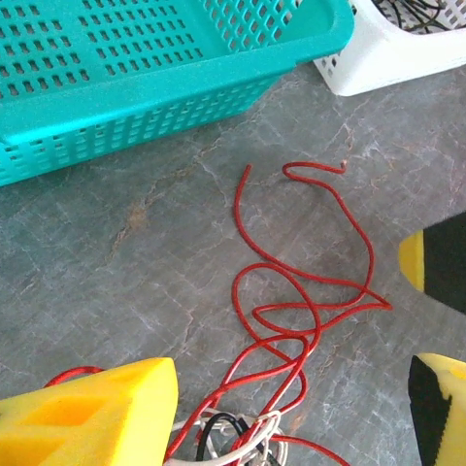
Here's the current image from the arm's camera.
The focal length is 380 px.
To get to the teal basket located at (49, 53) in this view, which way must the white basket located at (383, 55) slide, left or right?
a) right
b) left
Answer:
b)
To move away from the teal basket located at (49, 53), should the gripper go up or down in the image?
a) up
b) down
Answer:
b)
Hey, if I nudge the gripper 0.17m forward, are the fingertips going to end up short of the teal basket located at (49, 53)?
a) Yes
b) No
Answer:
a)
